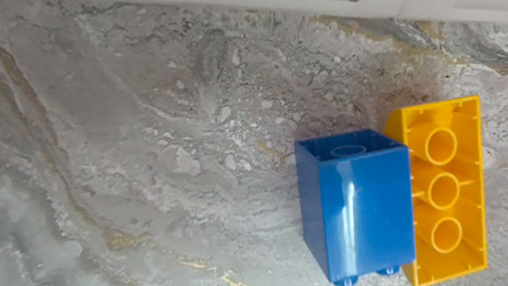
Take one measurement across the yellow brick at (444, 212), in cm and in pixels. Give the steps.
Actual size ≈ 6.4 cm
Edge pixels: (431, 102), (453, 278)
Size in the image = √((453 - 431)² + (278 - 102)²) = 177 px
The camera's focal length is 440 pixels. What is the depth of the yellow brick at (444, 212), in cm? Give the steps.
Distance from the camera = focal length × actual size / size in the image = 440 × 6.4 / 177 = 15.9 cm
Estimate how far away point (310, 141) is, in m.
0.166
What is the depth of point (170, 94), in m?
0.152
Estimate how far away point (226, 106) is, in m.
0.158
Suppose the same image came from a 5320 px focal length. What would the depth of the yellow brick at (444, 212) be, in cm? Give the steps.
Distance from the camera = focal length × actual size / size in the image = 5320 × 6.4 / 177 = 192.4 cm
